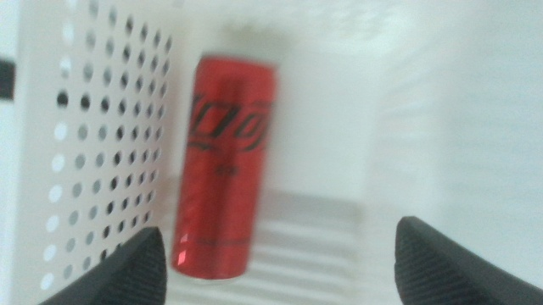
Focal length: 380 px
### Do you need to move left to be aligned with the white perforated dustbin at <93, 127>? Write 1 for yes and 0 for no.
1

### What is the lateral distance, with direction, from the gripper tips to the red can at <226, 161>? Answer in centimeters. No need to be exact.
3 centimeters to the left

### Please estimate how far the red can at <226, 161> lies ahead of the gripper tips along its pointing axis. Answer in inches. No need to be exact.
5 inches

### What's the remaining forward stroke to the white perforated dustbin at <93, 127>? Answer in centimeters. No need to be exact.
10 centimeters

